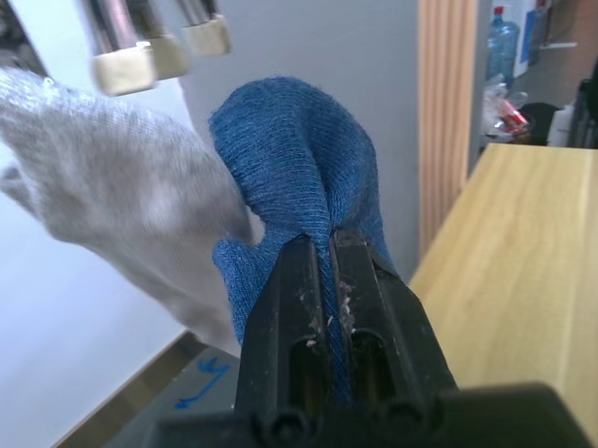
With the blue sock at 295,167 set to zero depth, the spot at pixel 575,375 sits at 3.9 in.
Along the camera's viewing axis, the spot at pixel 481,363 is 8.2 in out.
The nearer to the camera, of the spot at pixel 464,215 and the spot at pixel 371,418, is the spot at pixel 371,418.
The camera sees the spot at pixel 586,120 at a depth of 34.7 in.
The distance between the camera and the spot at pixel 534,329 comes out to 8.8 in.
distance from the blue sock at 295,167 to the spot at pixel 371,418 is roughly 2.6 in
